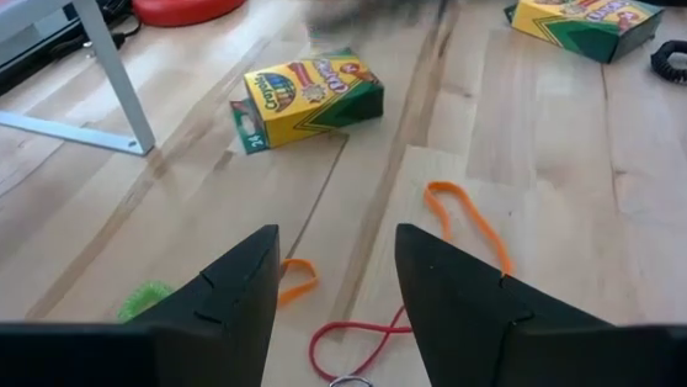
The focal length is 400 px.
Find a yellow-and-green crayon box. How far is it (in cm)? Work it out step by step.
Position in the image: (315, 95)
Edges: (233, 117), (376, 78)
Size in the image = √((376 − 233)² + (117 − 78)²) = 148 px
True size ≈ 12.3 cm
Depth = focal length × true size ÷ size in the image = 400 × 12.3 ÷ 148 = 33.2 cm
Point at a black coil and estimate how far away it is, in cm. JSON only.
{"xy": [676, 74], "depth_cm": 31.4}
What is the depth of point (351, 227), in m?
0.248
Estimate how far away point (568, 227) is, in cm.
23.2
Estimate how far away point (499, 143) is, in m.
0.287
